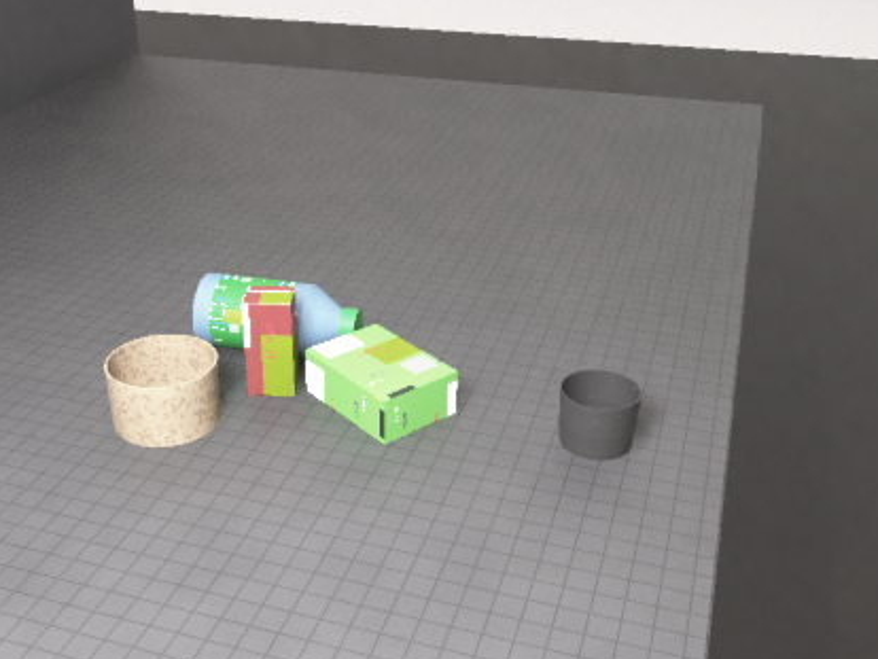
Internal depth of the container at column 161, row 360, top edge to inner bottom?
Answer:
0.045 m
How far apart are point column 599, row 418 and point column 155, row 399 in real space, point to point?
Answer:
0.315 m
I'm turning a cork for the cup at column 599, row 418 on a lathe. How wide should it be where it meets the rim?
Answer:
0.055 m
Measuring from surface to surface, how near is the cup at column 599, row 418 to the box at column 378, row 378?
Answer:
0.079 m
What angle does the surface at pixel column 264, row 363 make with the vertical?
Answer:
0 degrees
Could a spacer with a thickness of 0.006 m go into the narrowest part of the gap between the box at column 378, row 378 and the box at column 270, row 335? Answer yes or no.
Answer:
yes
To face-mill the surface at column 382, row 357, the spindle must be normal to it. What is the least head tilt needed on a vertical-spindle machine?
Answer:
0 degrees
